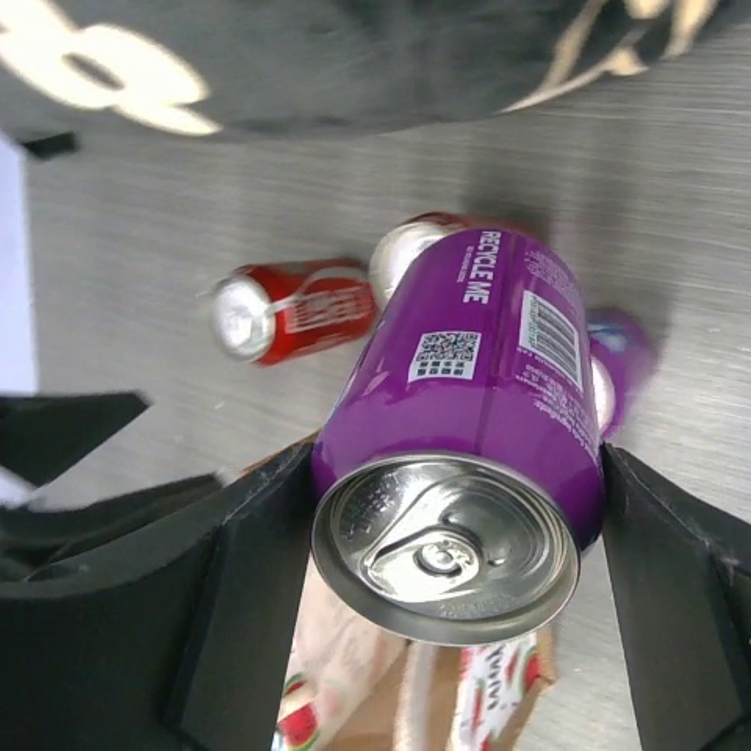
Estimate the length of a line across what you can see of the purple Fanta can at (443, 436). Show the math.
Actual span ≈ 5.7 cm
Opposite edges: (319, 436), (598, 436)
Span in pixels = 598 - 319 = 279 px
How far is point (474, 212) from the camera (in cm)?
41.8
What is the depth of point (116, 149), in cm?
54.7
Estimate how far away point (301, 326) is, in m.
0.382
